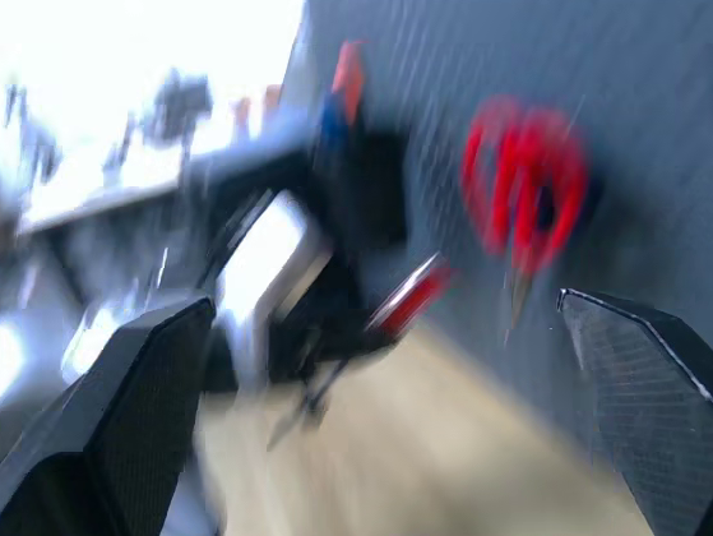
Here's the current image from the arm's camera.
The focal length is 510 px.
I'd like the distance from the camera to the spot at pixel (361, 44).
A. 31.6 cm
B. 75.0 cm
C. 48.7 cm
C
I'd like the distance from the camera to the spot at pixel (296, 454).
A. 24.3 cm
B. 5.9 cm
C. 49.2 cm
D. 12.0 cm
C
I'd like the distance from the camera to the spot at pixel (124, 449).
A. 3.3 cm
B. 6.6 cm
B
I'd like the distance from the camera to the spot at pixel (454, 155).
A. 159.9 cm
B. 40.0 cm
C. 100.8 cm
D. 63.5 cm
B
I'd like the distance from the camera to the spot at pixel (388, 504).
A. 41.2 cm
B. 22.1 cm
A
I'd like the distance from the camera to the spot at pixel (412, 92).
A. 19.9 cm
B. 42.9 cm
B
